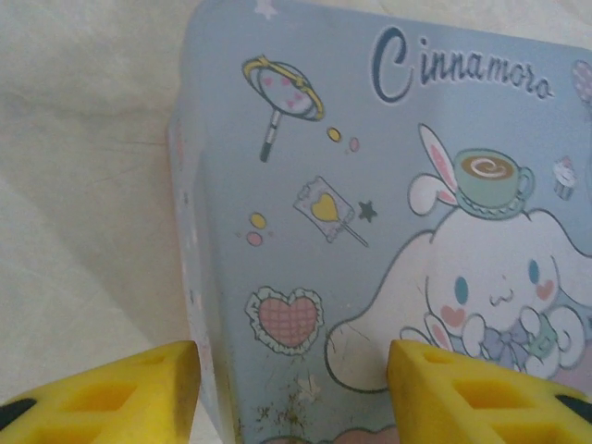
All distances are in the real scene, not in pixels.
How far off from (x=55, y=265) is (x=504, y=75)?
0.170m

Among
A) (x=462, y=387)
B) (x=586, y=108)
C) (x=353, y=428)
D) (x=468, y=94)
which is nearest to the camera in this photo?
(x=462, y=387)

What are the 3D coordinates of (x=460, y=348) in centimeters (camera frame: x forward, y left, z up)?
(10.8, -5.1, -3.8)

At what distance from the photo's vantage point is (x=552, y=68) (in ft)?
0.426

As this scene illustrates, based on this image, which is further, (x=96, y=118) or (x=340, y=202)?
(x=96, y=118)

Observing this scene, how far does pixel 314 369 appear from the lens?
0.088m

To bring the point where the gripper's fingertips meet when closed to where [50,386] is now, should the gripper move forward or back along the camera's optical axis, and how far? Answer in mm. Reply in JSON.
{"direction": "back", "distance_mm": 25}

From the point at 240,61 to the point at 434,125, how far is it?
6.1 centimetres

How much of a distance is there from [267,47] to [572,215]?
123mm

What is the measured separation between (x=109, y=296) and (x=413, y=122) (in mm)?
122

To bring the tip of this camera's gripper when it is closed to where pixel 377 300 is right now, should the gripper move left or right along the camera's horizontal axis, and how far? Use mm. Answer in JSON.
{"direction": "right", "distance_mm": 22}

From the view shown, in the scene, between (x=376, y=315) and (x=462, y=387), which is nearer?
(x=462, y=387)

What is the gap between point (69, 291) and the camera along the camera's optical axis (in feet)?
0.427

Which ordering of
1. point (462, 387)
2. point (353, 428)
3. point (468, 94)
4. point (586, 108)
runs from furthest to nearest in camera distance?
1. point (586, 108)
2. point (468, 94)
3. point (353, 428)
4. point (462, 387)

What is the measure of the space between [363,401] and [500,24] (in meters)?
0.275

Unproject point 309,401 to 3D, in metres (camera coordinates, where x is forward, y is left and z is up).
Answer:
(0.087, -0.004, -0.043)

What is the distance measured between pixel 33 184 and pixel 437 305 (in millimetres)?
142

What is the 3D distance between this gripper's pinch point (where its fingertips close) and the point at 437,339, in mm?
43

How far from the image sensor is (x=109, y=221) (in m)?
0.138

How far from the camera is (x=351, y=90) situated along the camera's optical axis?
3.89 inches

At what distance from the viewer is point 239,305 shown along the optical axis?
0.270ft

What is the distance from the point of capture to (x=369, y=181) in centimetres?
9.9

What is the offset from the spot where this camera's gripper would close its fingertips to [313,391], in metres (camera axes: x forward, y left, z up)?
(-0.006, -0.005, -0.005)

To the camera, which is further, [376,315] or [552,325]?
[552,325]

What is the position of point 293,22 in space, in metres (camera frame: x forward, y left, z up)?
(0.093, -0.001, 0.052)

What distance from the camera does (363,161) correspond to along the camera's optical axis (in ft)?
0.324

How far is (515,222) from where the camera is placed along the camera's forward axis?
0.397 feet
